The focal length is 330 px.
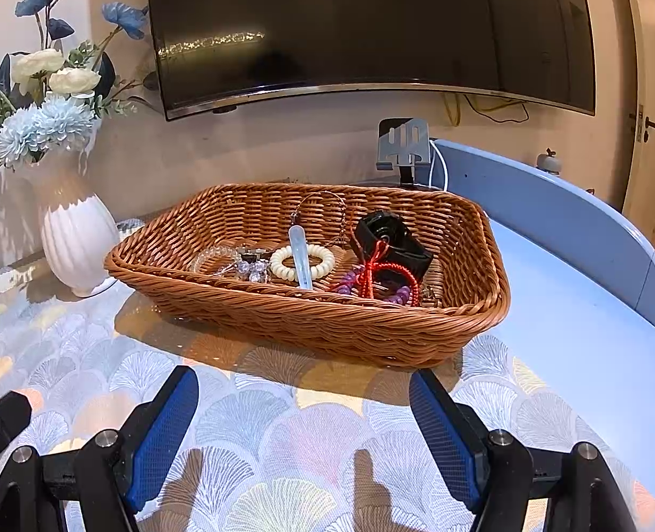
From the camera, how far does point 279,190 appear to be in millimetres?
343

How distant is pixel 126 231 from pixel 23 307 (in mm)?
184

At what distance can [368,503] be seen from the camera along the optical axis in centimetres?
13.1

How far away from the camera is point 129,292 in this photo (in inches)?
11.92

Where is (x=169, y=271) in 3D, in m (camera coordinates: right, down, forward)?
(-0.103, 0.002, 0.198)

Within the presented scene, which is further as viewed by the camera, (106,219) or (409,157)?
(409,157)

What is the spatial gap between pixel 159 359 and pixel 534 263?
369 millimetres

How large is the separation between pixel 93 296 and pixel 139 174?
0.18 meters

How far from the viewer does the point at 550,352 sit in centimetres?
20.1

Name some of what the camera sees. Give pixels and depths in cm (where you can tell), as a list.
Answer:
- thin wire hoop (323, 199)
- cream bead bracelet (281, 267)
- phone stand (404, 148): 40.7 cm
- black box (391, 243)
- wicker basket (350, 326): 17.1 cm
- clear bead bracelet (213, 256)

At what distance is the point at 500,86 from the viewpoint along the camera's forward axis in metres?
0.43

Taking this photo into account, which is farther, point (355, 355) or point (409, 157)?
point (409, 157)

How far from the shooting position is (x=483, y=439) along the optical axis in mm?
69

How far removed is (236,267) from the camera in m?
0.26

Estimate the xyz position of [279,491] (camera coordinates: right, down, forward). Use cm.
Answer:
(-2.3, 11.5, 13.9)

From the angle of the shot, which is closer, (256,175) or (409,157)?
(409,157)

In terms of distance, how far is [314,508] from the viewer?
0.13 meters

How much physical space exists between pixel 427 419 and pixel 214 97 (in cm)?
33.6
